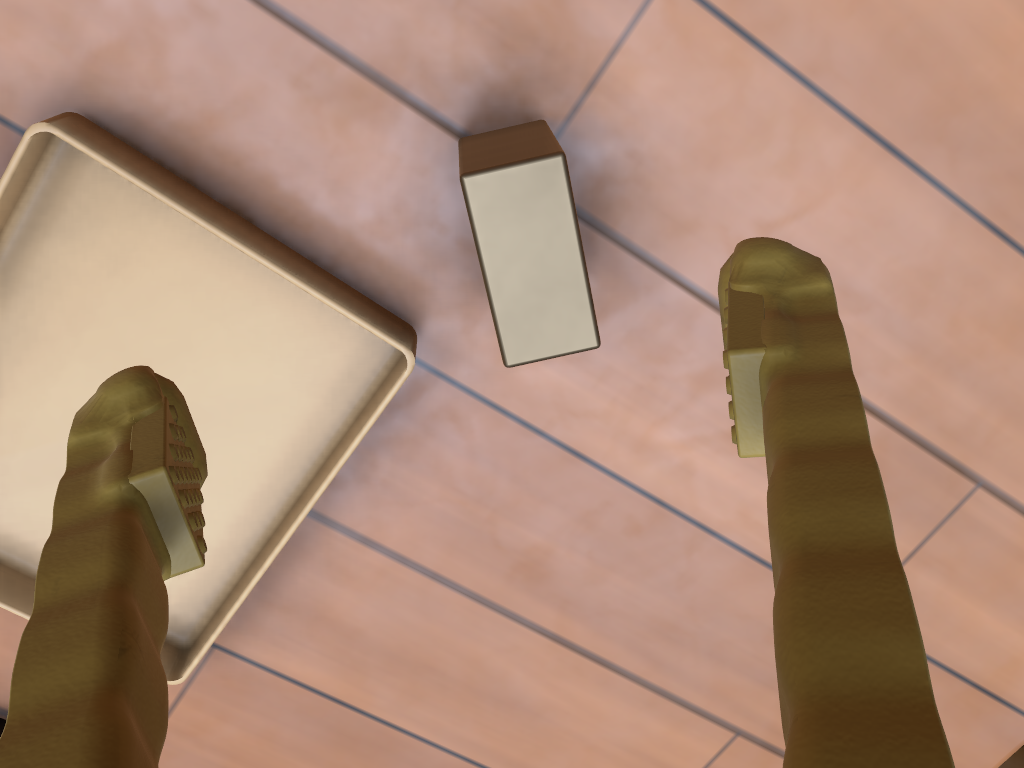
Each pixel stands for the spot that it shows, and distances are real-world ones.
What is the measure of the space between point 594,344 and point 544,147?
6.9cm

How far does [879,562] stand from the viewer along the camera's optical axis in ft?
0.290

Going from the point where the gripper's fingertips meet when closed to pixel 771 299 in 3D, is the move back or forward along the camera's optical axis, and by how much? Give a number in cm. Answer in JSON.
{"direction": "back", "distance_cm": 2.5}

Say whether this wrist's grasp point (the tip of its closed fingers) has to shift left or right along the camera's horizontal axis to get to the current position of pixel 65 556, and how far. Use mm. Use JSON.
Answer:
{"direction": "left", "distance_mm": 47}

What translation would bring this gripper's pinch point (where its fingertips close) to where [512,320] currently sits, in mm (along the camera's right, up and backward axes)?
(10, 18, -147)

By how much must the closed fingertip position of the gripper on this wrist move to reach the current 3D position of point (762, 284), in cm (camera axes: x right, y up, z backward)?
(5.1, 1.2, 2.2)

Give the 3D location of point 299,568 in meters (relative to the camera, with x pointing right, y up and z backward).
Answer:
(-0.100, -0.087, -0.439)

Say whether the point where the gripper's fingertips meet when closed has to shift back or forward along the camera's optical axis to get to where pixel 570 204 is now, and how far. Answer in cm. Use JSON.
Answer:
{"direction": "forward", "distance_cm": 13.2}

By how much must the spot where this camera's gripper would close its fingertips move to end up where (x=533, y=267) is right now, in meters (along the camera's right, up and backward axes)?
(0.018, 0.035, -0.140)

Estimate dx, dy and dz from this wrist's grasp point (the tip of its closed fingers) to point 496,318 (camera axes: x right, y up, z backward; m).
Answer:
(0.005, 0.018, -0.146)

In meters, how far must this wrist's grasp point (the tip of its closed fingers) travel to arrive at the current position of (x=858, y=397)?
0.078

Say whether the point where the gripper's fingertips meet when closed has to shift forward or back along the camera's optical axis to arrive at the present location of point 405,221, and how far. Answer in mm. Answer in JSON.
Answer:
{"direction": "forward", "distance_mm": 201}

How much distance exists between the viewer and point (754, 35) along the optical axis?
353 millimetres

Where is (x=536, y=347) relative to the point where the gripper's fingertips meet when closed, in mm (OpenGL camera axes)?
(19, 9, -151)

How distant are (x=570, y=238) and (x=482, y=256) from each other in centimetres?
3.0

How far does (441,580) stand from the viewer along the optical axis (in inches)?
17.58

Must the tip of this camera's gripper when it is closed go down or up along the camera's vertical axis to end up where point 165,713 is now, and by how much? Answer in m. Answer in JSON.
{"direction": "down", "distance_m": 0.042}

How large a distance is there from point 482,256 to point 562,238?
27 mm

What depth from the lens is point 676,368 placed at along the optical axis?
0.408 metres

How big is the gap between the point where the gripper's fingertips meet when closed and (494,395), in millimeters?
235
